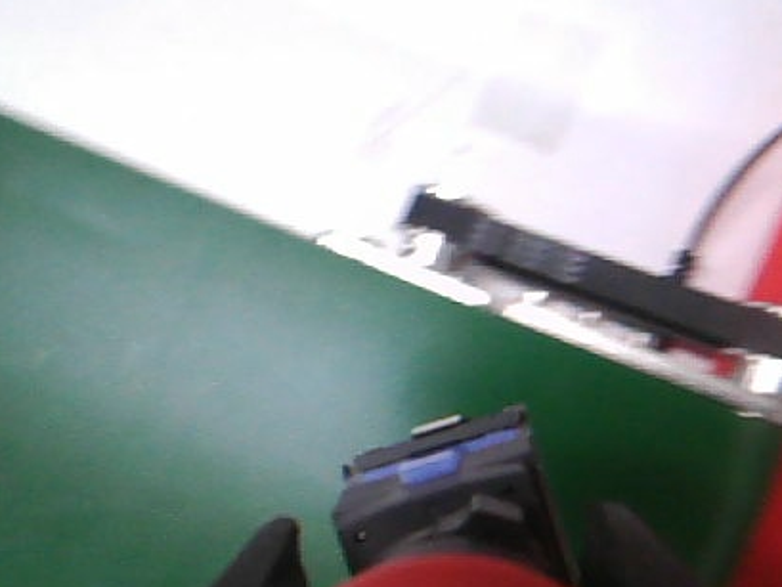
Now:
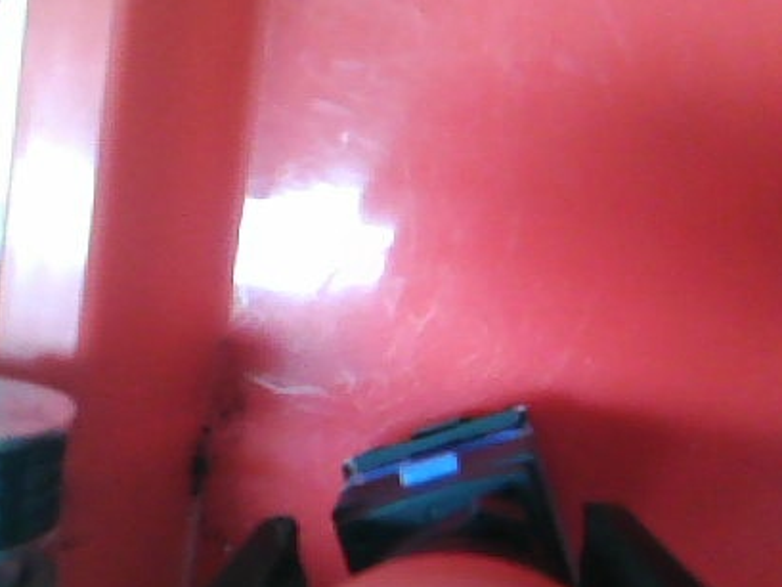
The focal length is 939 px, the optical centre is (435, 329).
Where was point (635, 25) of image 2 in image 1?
out of view
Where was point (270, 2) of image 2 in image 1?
out of view
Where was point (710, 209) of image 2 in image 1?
out of view
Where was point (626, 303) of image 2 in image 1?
out of view
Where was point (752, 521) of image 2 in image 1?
out of view
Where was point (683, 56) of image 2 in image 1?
out of view
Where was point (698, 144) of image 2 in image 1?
out of view
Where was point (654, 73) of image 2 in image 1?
out of view
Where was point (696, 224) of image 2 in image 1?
out of view
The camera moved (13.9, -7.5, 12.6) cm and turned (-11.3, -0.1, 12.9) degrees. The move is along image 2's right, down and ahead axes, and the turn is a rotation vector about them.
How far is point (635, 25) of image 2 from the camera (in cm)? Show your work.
Match in image 1: out of view, so can't triangulate
Estimated depth ≈ 15.1 cm
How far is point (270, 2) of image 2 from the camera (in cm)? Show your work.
Match in image 1: out of view, so can't triangulate
Estimated depth ≈ 15.2 cm
